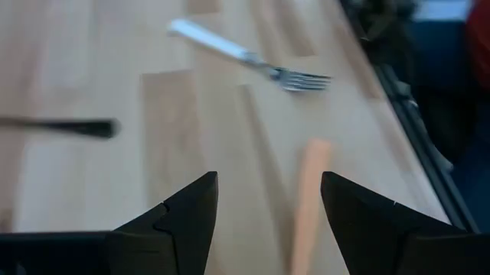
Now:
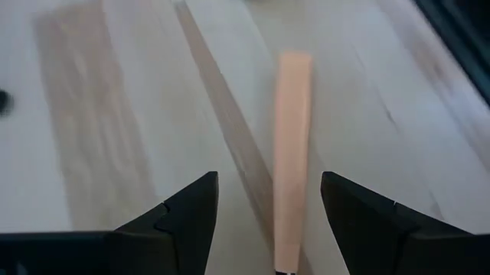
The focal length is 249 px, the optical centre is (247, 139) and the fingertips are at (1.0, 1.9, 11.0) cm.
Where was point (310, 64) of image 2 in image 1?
[328, 149]
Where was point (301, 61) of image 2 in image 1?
[323, 147]
